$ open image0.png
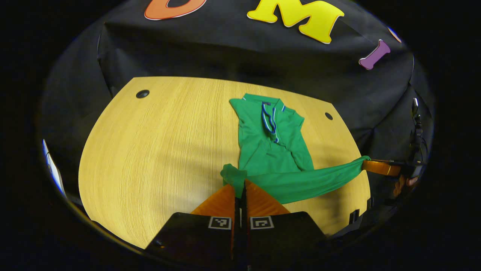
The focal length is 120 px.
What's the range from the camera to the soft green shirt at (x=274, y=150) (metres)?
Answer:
0.296 meters
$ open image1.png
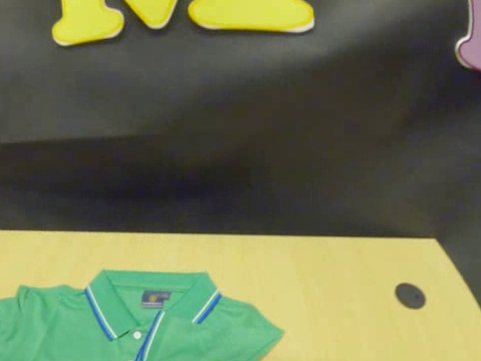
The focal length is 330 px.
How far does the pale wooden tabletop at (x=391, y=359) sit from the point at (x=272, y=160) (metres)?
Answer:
0.348 meters
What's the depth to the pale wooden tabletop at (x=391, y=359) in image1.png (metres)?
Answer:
0.306 meters
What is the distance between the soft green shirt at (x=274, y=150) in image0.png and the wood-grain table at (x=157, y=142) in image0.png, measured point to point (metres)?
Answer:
0.300 meters
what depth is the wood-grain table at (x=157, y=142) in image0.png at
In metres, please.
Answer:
0.253 meters
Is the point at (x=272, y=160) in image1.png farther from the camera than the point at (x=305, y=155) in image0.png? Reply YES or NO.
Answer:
YES
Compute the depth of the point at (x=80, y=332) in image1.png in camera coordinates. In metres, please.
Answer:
0.293 meters
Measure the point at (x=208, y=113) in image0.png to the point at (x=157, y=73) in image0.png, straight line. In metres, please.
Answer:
0.343 meters
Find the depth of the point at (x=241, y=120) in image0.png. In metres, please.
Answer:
0.336 meters
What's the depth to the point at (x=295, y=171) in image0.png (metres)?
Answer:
0.268 meters
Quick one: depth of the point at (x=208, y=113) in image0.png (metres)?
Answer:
0.342 meters
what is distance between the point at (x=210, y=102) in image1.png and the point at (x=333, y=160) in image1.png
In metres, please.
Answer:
0.203 meters
